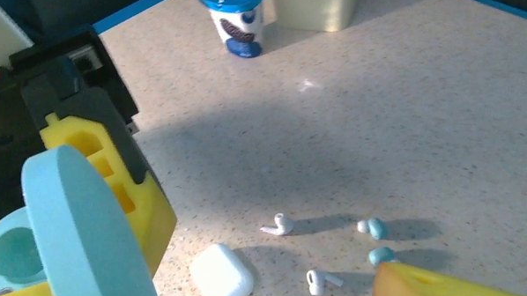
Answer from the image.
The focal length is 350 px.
How far off is the white stemmed earbud seen at column 285, row 224 from the hand's fingertips in centimeters? Return JSON.
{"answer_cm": 25.1}
